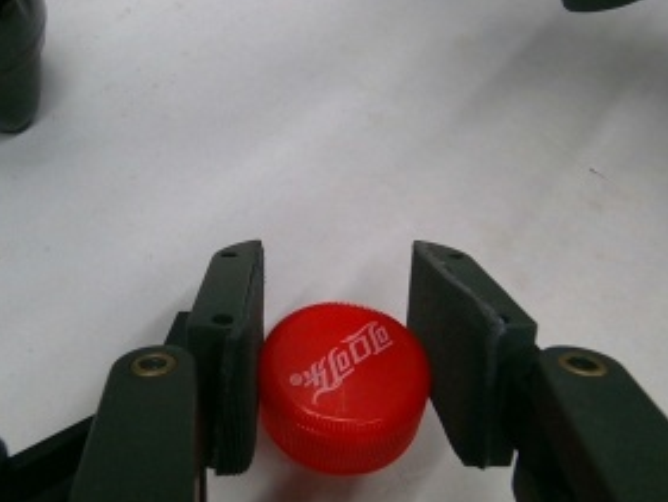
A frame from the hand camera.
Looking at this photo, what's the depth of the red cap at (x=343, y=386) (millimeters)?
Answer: 80 millimeters
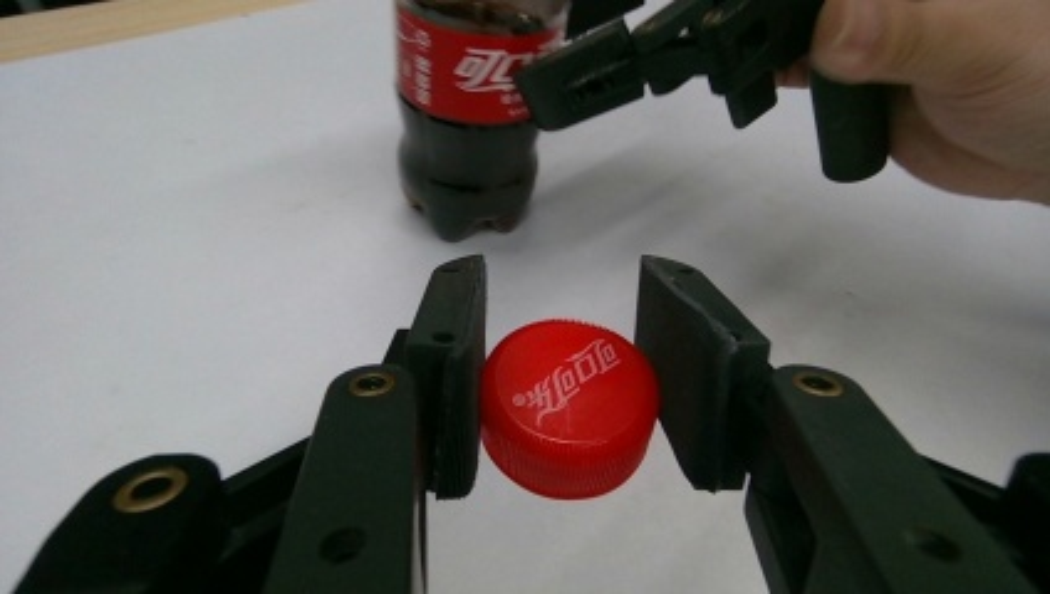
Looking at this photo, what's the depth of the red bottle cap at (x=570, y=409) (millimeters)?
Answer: 85 millimeters
